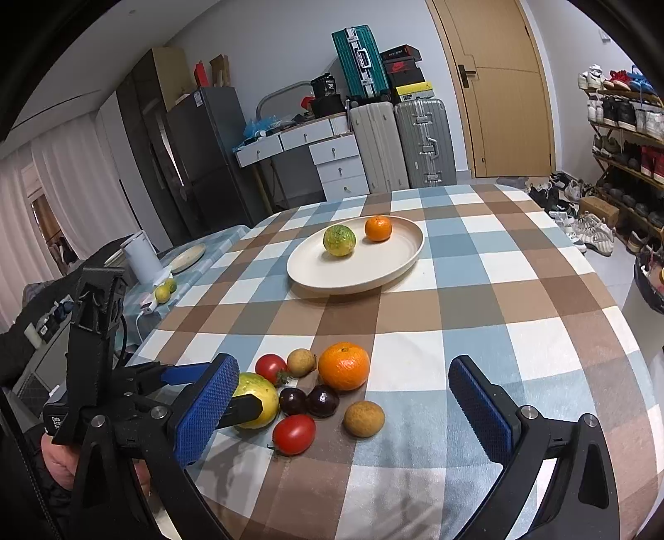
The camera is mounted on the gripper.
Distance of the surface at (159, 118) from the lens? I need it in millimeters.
1574 mm.

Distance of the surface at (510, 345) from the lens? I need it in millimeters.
191 mm.

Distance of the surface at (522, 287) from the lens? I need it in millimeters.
239 mm.

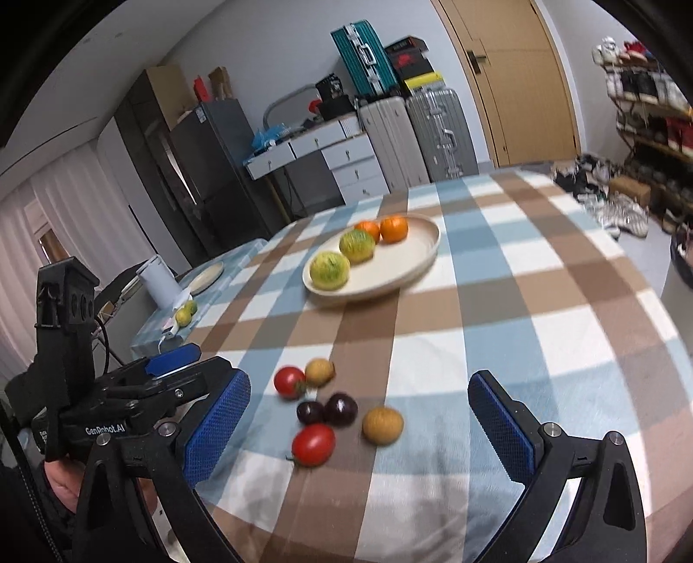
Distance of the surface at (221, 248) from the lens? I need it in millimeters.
2422 mm.

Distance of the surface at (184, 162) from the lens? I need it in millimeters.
1767 mm.

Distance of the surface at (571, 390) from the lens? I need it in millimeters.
139 mm.

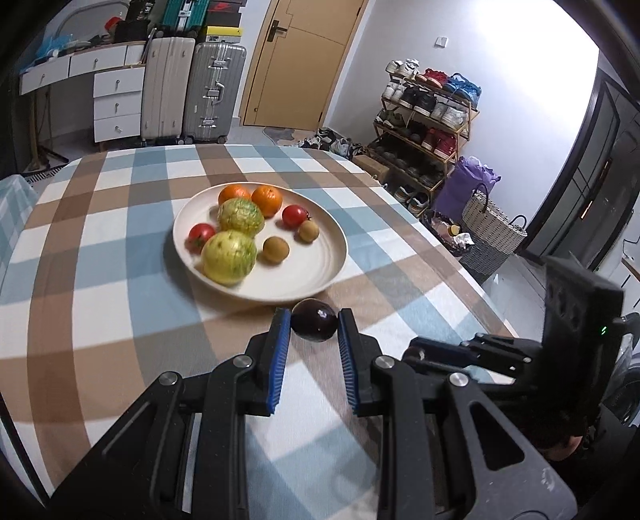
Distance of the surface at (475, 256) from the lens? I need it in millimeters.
1035 mm.

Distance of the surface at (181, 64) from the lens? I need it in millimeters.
1033 mm.

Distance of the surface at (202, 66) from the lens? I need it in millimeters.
1119 mm.

